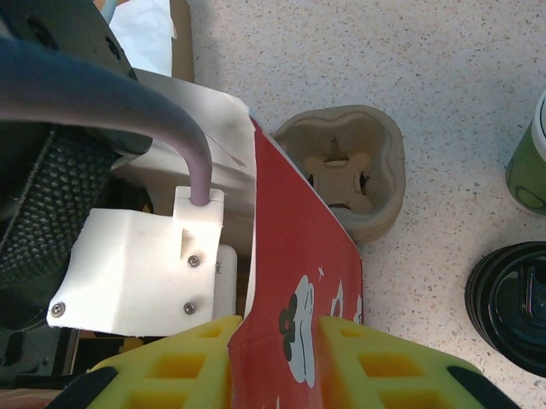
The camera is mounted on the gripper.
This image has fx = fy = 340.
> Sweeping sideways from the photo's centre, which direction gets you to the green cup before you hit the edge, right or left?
right
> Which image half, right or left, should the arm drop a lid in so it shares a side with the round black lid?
right
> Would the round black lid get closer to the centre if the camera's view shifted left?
no
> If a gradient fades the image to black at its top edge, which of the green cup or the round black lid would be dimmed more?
the green cup
